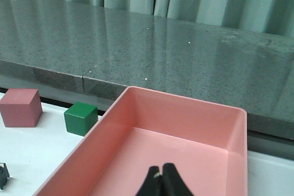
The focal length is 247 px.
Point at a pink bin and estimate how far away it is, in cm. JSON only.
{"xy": [238, 152], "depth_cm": 41.7}
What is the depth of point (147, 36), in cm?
80.0
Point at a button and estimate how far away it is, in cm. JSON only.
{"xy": [2, 176], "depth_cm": 39.4}
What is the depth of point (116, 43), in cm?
71.7
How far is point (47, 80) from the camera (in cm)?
56.0
